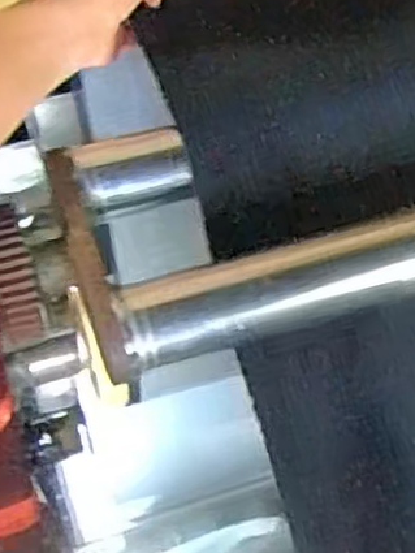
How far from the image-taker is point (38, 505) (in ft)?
1.89

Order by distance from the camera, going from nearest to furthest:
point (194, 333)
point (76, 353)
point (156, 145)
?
1. point (194, 333)
2. point (156, 145)
3. point (76, 353)

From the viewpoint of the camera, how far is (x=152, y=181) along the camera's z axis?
53.2 centimetres

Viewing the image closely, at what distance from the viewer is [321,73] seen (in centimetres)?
77.3

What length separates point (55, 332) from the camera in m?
0.92

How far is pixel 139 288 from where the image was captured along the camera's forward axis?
0.47 m

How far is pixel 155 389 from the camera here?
96.1cm

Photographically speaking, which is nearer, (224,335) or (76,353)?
(224,335)

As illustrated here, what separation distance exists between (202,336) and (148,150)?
0.12 meters

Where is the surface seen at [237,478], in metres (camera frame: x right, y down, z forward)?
(0.033, 0.232, 1.020)

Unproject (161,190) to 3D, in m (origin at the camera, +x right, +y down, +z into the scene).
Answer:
(-0.029, -0.053, 0.536)

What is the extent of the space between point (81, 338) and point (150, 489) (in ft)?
0.73

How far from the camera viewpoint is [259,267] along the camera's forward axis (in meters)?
0.49

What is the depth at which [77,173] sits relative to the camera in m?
0.51

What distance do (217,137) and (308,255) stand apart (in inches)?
12.74

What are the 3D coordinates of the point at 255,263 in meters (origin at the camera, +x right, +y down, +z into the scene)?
(0.027, -0.008, 0.494)

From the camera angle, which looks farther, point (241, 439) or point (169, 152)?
point (241, 439)

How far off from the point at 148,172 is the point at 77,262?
82 mm

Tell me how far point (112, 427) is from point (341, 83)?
46.0 cm

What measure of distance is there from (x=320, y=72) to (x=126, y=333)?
1.324 ft

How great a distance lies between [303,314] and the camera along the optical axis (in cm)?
49.9

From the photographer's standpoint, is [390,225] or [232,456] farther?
[232,456]

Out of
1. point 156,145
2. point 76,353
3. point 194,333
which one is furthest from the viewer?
point 76,353
